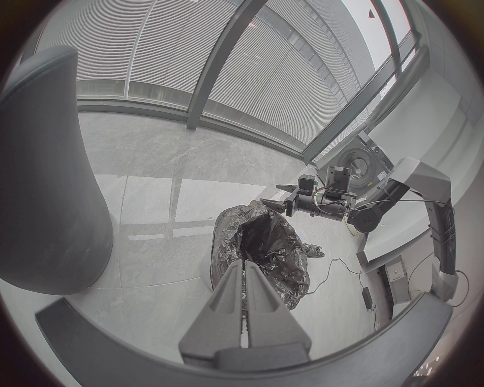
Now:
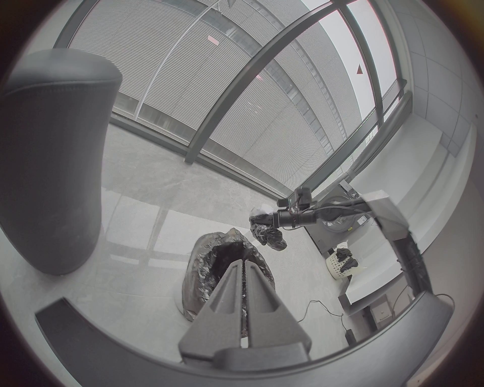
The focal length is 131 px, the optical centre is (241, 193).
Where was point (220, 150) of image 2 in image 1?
[224, 108]
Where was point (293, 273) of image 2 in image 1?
[315, 232]
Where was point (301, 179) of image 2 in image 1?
[314, 130]
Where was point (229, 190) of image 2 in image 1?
[240, 150]
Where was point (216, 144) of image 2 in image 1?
[217, 104]
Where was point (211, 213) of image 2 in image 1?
[226, 179]
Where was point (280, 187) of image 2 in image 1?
[291, 140]
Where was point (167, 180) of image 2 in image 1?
[172, 152]
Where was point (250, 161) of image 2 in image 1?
[259, 115]
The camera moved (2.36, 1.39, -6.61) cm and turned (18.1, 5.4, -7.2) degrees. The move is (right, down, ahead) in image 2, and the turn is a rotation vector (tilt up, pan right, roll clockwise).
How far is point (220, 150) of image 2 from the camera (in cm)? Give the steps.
Match in image 1: (224, 108)
Lens distortion: too large to triangulate
Depth ≈ 109.2 cm
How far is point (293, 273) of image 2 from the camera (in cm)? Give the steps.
Match in image 1: (315, 232)
Lens distortion: too large to triangulate
Depth ≈ 80.2 cm
